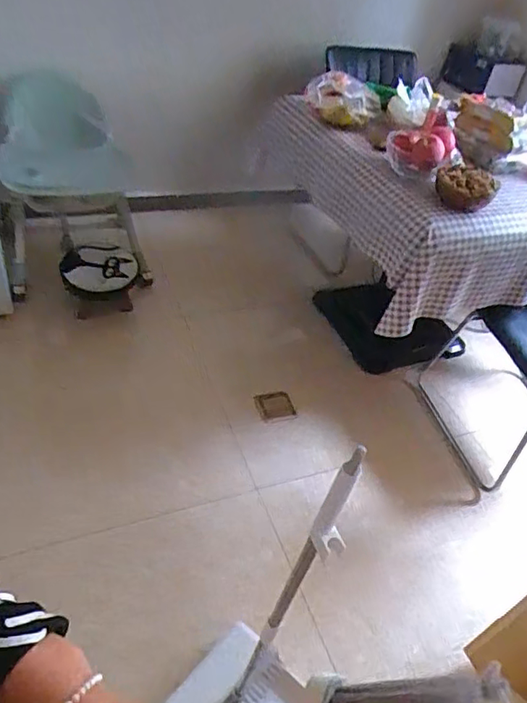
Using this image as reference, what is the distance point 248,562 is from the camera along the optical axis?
4.954 feet

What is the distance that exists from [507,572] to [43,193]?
2089 mm

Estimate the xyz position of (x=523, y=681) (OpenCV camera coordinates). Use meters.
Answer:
(0.501, 0.634, 1.035)

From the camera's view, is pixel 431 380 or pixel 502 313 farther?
pixel 431 380

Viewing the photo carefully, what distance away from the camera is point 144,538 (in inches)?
59.24

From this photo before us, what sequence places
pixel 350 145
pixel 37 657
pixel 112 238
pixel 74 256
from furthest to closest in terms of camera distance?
1. pixel 112 238
2. pixel 74 256
3. pixel 350 145
4. pixel 37 657

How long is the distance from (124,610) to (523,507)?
1.252 metres

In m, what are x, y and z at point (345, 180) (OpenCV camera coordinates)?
(0.314, -0.655, 2.060)

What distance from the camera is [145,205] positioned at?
109.17 inches

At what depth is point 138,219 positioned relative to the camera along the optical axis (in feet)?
8.454

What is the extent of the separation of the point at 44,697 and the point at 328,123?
69.94 inches

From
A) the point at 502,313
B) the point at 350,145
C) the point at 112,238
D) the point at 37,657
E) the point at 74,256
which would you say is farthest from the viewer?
the point at 112,238

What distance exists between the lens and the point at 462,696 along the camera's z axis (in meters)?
0.268

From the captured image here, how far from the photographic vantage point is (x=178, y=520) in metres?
1.540

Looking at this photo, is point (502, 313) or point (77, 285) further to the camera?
point (77, 285)

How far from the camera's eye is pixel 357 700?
0.299 m

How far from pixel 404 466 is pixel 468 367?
0.485 metres

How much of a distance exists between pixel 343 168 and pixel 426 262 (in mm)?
809

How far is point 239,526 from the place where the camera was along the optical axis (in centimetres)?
154.3

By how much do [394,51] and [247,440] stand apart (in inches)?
77.40

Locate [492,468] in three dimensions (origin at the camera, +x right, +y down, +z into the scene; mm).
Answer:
(880, 449, 2067)

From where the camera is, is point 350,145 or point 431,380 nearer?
point 350,145

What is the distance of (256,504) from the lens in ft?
5.223
